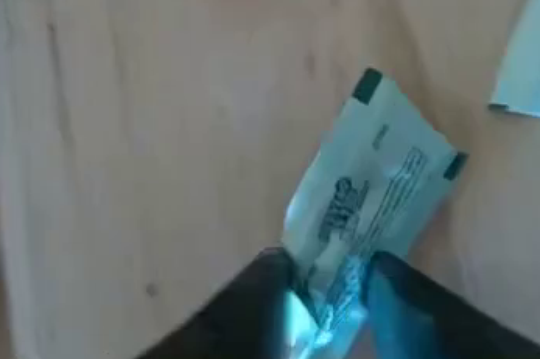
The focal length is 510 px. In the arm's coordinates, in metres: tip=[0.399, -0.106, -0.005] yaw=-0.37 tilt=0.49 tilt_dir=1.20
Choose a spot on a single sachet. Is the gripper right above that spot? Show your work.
Single sachet: at (369, 195)
Where the gripper would land: (333, 279)
Offset right in the image ≈ 0.007 m
Offset up in the image ≈ 0.018 m
Image right, in the arm's axes = (cos(yaw), sin(yaw)) = (cos(-0.37), sin(-0.37)) = (0.932, -0.362)
Image up, in the arm's axes = (-sin(yaw), cos(yaw)) = (0.362, 0.932)
Move = offset right × image right + offset up × image up = 0.007 × (0.932, -0.362) + 0.018 × (0.362, 0.932) = (0.013, 0.014) m
Goal = tip + move = (0.399, -0.106) + (0.013, 0.014) = (0.412, -0.092) m
Length of the move = √(0.013² + 0.014²) = 0.019 m
Lined up (within 0.02 m)? 0.019 < 0.02, so yes
